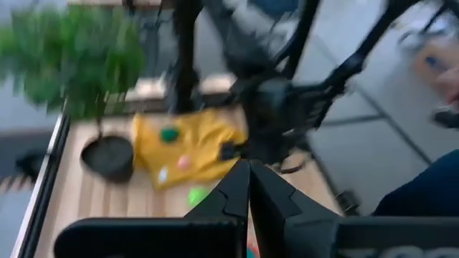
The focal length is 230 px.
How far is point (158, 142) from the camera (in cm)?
68.1
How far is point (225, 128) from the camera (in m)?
0.76
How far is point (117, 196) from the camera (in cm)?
58.9
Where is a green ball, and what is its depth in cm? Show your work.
Pixel: (169, 132)
Edge pixels: (161, 135), (178, 135)
Size in the image = 178 - 161 = 17 px
Physical size ~ 5.3 cm
Depth = focal length * physical size / size in the image = 230 * 5.3 / 17 = 71.7 cm
